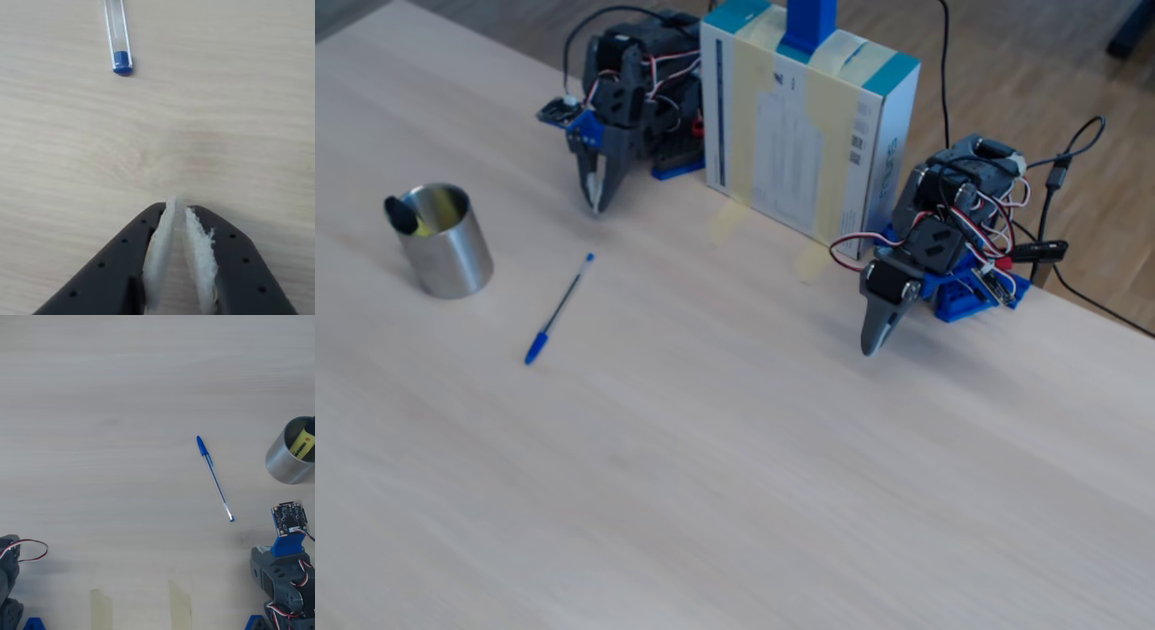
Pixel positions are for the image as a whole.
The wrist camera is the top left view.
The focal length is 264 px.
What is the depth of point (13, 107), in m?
0.140
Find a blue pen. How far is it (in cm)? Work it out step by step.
Pixel: (117, 33)
Opposite edges: (107, 32), (127, 29)
Size in pixels = sqrt((127 - 107)^2 + (32 - 29)^2) = 20 px
True size ≈ 1.1 cm
Distance = focal length * true size / size in pixels = 264 * 1.1 / 20 = 14.5 cm
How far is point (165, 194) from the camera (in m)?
0.130
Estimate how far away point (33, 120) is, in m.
0.139
